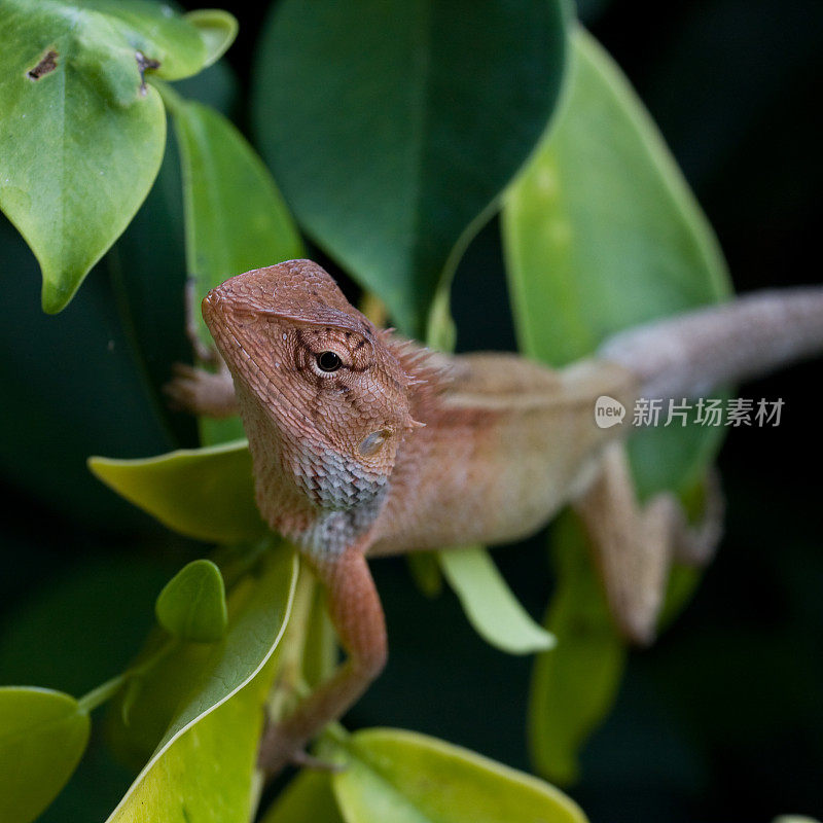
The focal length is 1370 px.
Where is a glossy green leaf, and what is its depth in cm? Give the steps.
Location: (610, 245)
Edges: (577, 31), (655, 488)
Span in pixels = sqrt((655 - 577)^2 + (488 - 31)^2) = 464 px
Physical span ≈ 6.5 cm
Depth = focal length * physical span / span in pixels = 1370 * 6.5 / 464 = 19.2 cm
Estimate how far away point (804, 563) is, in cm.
22.5
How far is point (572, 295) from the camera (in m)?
0.192
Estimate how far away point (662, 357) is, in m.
0.200
